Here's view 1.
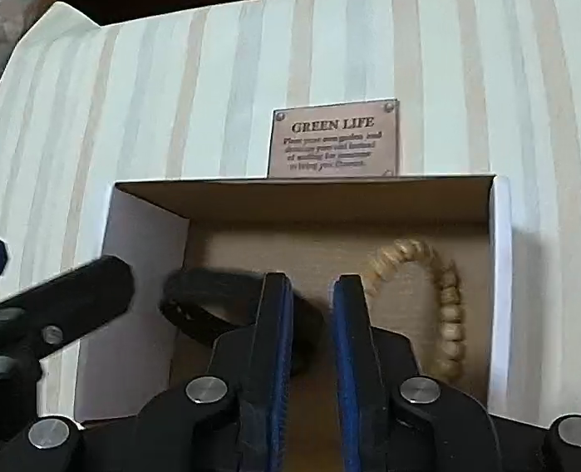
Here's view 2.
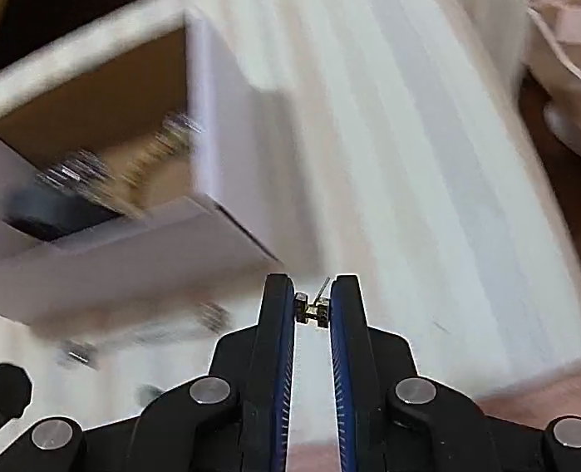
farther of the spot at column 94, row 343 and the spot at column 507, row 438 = The spot at column 94, row 343.
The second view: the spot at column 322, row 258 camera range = 10 inches.
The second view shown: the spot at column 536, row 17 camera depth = 21 inches.
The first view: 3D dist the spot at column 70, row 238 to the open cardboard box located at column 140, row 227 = 4 inches.
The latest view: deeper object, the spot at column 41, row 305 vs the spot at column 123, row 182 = The spot at column 123, row 182.
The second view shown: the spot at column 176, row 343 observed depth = 10 inches.
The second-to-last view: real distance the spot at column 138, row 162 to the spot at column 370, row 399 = 11 inches.
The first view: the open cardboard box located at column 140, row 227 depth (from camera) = 10 inches.
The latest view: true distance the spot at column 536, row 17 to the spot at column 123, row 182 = 20 inches.
